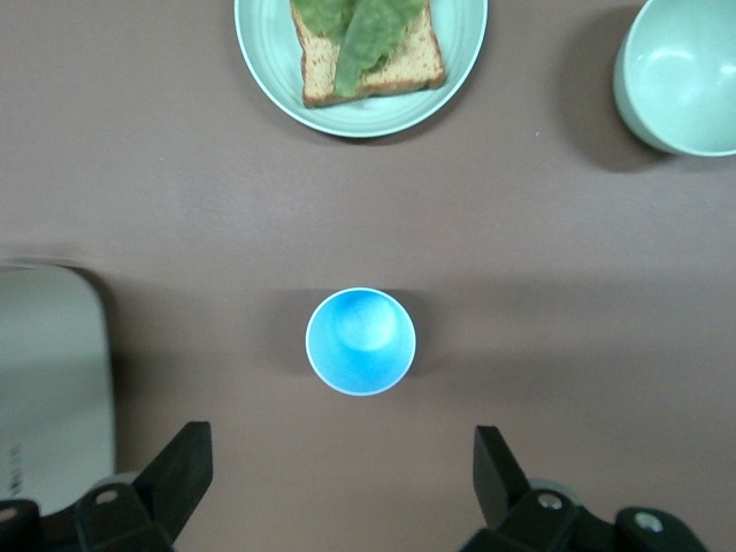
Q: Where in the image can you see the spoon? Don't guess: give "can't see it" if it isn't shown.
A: can't see it
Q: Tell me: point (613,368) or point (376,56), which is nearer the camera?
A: point (376,56)
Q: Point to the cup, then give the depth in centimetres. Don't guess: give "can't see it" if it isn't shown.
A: (360,342), 40 cm
